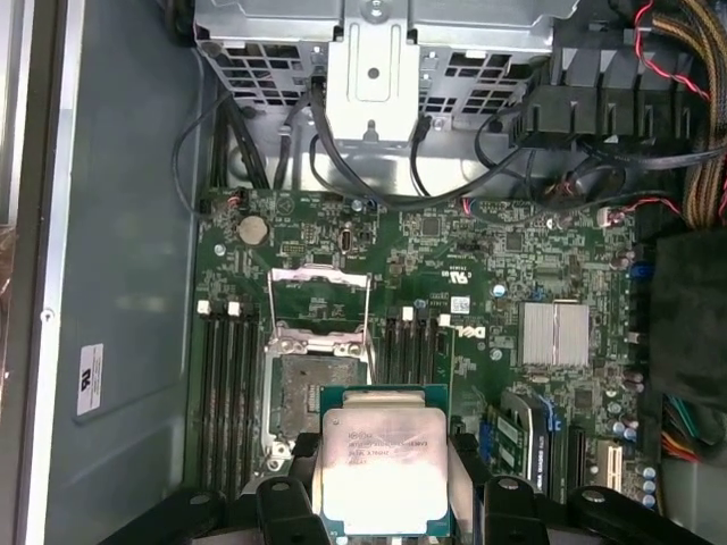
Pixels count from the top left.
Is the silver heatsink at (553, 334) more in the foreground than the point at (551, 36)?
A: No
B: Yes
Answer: A: No
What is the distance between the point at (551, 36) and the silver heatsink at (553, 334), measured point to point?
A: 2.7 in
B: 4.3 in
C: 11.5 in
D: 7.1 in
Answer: D: 7.1 in
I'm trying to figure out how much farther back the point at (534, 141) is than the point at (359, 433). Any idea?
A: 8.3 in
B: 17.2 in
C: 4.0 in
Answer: C: 4.0 in
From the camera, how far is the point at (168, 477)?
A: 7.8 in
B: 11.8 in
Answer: B: 11.8 in
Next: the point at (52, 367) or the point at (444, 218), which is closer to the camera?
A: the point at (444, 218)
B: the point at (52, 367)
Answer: B: the point at (52, 367)
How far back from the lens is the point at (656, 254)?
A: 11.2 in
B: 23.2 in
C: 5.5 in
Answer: A: 11.2 in
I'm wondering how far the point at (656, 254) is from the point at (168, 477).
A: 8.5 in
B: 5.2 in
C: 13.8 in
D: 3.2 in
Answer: C: 13.8 in
